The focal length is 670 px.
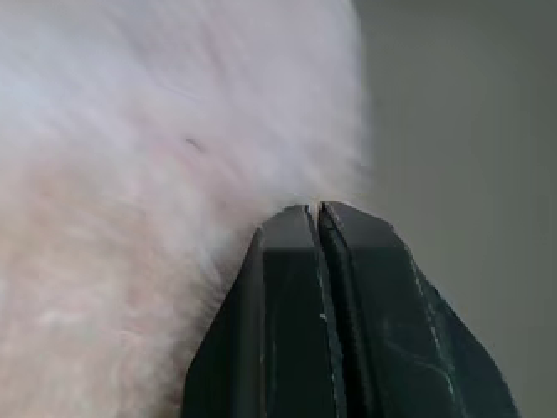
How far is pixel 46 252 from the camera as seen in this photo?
71 millimetres

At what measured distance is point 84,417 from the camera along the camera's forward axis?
65mm

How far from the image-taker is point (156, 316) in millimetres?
73

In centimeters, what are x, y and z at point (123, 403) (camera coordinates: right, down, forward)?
(-1.6, 2.0, 6.7)

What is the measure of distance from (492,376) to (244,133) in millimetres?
48

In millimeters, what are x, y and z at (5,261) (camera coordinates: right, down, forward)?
(-28, 5, 68)

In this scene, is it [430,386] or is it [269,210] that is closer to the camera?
[430,386]

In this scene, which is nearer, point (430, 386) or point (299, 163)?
point (430, 386)

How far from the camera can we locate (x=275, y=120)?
0.103 metres

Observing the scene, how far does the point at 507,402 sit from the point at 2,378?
0.049 meters

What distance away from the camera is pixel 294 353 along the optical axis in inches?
2.51

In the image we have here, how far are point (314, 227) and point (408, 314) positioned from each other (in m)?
0.015

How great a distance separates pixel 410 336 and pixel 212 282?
24mm

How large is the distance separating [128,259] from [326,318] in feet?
0.077

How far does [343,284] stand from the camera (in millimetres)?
71

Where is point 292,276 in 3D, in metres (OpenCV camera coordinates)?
(0.002, 0.007, 0.071)

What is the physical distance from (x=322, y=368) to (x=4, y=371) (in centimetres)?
3.1

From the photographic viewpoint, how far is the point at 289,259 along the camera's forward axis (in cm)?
7.3

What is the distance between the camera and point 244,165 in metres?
0.091

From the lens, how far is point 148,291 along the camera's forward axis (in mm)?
74
